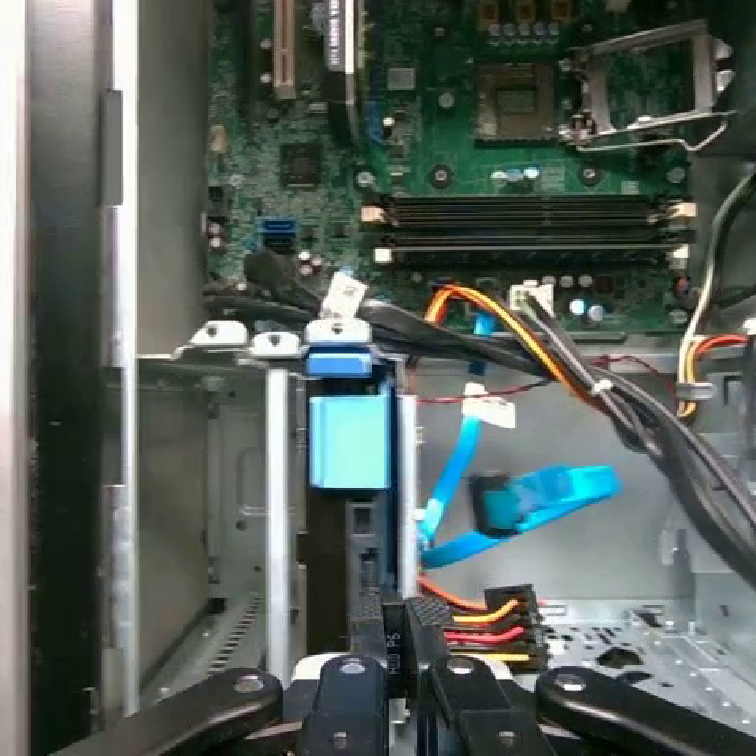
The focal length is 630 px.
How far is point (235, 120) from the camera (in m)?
0.322
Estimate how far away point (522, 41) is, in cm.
31.6
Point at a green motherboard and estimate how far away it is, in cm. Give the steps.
Position in the image: (465, 90)
Endpoints: (209, 163), (687, 170)
Span in the image = sqrt((687 - 209)**2 + (170 - 163)**2) = 478 px
Actual span ~ 24.2 cm
Depth = focal length * actual span / span in the image = 630 * 24.2 / 478 = 31.9 cm
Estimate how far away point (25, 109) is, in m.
0.166
